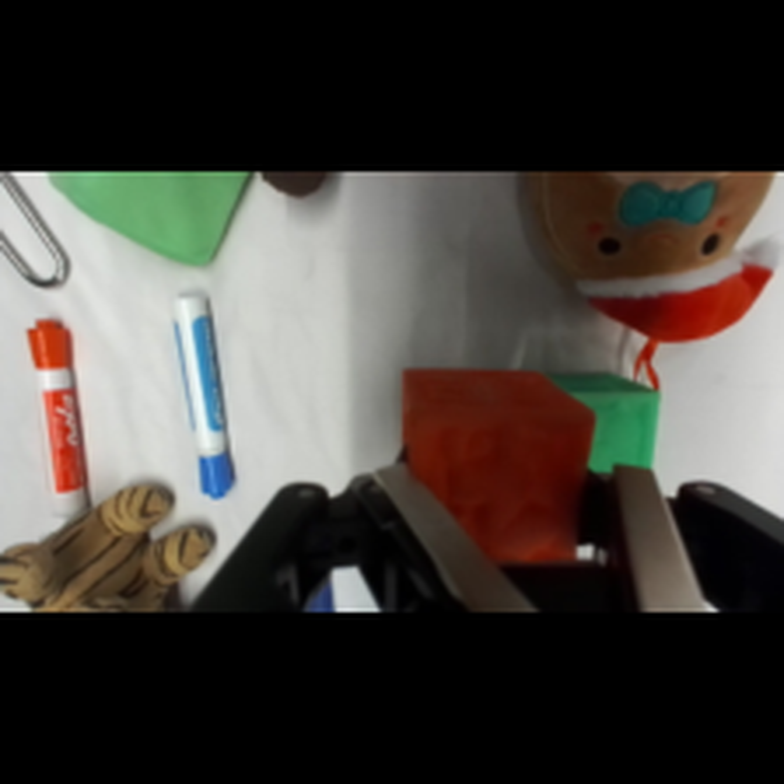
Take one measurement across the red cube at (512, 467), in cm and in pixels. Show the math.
Physical size ≈ 5.0 cm
Opposite edges: (411, 467), (586, 467)
Size in the image = 586 - 411 = 175 px
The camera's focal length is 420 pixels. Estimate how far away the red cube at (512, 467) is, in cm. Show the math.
Distance from the camera = focal length · physical size / size in the image = 420 · 5.0 / 175 = 12.0 cm
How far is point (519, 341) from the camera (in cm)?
25.4
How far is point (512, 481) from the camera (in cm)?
12.1
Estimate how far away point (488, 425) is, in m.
0.117
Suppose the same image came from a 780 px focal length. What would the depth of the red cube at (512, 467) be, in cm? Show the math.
Distance from the camera = focal length · physical size / size in the image = 780 · 5.0 / 175 = 22.3 cm
